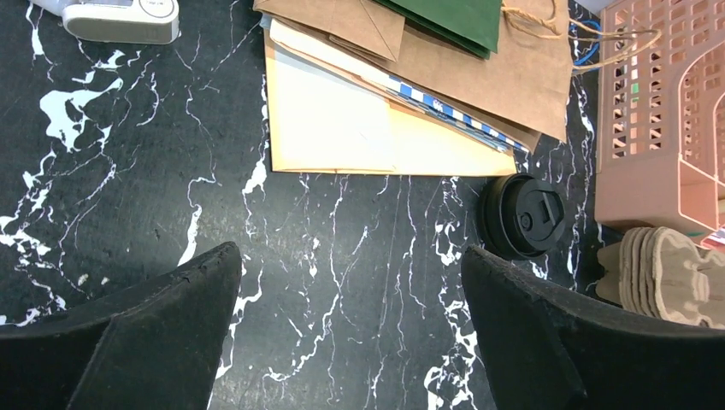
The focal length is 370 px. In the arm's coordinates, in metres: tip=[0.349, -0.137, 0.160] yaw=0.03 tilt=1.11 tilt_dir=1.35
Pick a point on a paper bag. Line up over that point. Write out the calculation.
Paper bag: at (361, 25)
Spot straight below the gripper: (265, 261)
Gap right in the image ≈ 0.051 m
Gap up in the image ≈ 0.178 m
Image right, in the arm's axes = (cos(yaw), sin(yaw)) = (cos(0.03), sin(0.03)) = (1.000, 0.030)
Image up, in the arm's axes = (-sin(yaw), cos(yaw)) = (-0.030, 1.000)
Move = gap right × image right + gap up × image up = 0.051 × (1.000, 0.030) + 0.178 × (-0.030, 1.000) = (0.046, 0.180) m
Goal = tip + move = (0.349, -0.137) + (0.046, 0.180) = (0.395, 0.043) m
Length of the move = √(0.046² + 0.180²) = 0.186 m
Lined up already (within 0.02 m)? 0.186 ≥ 0.02, so no
